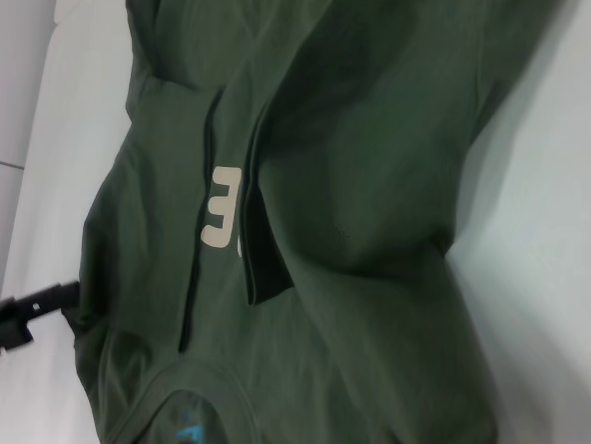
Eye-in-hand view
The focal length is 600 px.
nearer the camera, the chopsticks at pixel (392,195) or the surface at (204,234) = not in the image
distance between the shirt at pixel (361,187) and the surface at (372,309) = 5.8 cm
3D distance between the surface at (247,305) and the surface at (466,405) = 15.5 cm
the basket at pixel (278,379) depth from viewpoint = not in view
